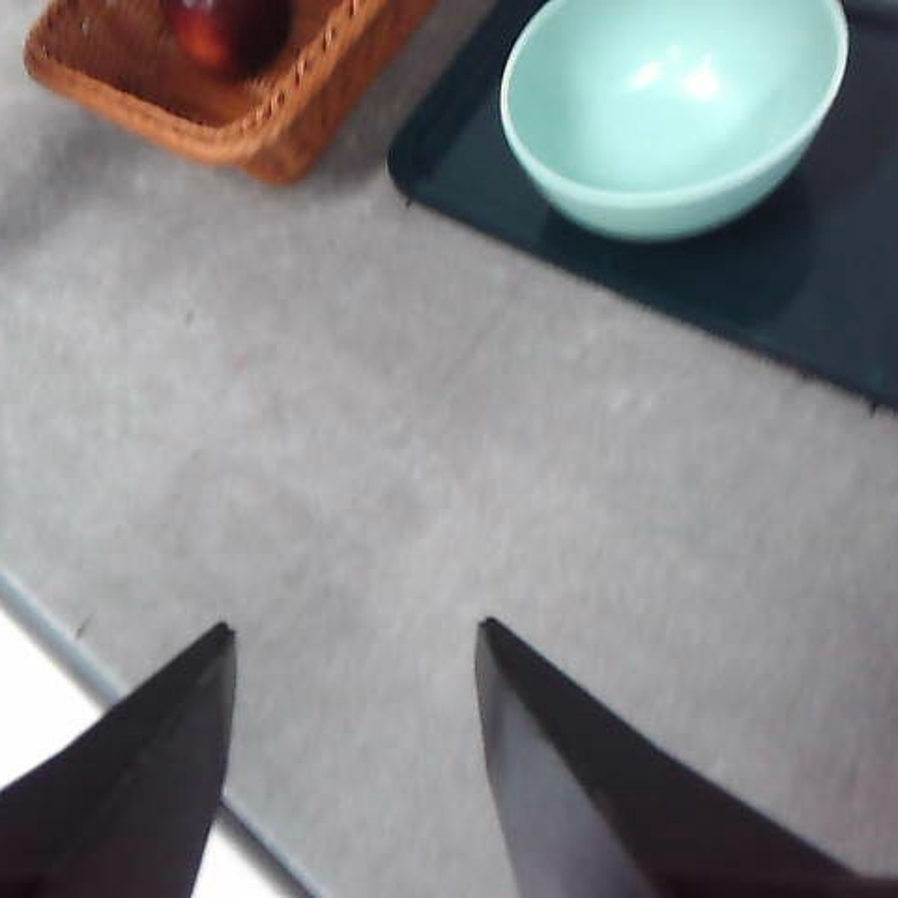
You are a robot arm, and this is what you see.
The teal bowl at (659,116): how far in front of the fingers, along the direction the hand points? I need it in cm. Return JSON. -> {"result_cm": 29.3}
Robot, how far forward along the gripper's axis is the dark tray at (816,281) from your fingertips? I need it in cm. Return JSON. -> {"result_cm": 21.9}
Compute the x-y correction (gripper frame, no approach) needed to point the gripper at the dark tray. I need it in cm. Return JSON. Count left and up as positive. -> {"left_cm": -17.6, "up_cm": 1.4}
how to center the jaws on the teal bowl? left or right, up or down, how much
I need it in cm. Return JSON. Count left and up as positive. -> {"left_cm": -13.4, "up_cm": 7.2}
